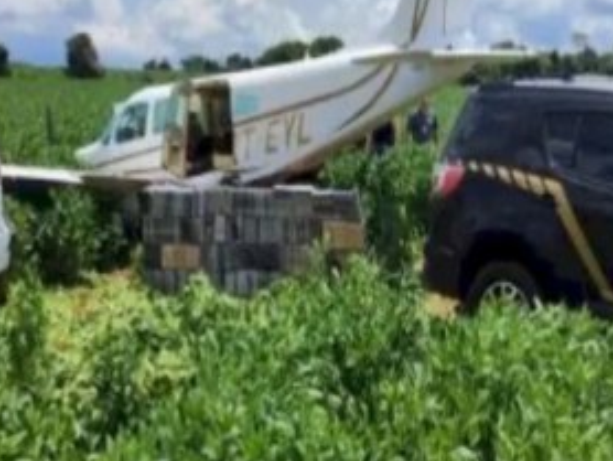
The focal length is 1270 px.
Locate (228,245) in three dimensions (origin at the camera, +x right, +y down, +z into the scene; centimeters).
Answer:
(-84, 16, 1364)

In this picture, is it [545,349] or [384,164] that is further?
[384,164]

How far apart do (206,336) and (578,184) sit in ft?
14.9

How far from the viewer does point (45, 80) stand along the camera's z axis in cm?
7226

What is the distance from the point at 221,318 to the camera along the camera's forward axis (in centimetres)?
615

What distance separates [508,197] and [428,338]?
4411 millimetres

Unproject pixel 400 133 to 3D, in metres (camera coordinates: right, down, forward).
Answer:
(1.94, -2.02, 26.40)

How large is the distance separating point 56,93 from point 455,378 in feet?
175

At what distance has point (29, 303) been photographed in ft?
20.1

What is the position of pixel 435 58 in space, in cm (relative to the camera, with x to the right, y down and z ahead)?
(222, -297, 2188)

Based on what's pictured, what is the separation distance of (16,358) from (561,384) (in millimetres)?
2476

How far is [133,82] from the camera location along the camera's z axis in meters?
70.7

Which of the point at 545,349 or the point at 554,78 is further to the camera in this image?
the point at 554,78

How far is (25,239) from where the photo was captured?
14.1m

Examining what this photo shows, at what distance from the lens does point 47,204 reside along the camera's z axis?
1478 centimetres

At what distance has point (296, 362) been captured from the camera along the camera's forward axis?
17.3ft

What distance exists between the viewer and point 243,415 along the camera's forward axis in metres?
4.07

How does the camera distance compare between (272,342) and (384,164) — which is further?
(384,164)

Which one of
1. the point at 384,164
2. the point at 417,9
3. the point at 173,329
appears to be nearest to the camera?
the point at 173,329

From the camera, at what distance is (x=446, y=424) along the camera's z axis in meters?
4.28

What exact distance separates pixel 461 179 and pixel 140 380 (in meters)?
5.35

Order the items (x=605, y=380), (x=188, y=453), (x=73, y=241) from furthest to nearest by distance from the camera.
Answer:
1. (x=73, y=241)
2. (x=605, y=380)
3. (x=188, y=453)

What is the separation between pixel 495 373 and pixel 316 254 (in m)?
3.67
